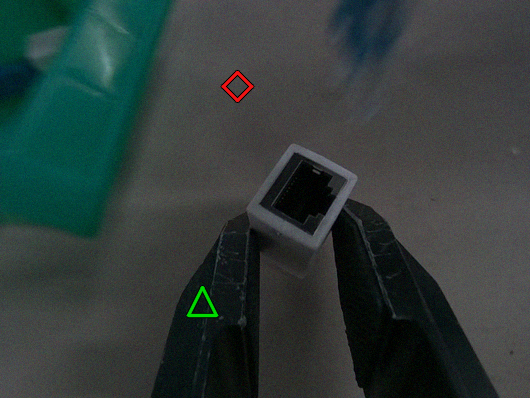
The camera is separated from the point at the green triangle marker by 62 millimetres.
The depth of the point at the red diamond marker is 140 millimetres.
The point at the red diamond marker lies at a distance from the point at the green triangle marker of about 104 millimetres.
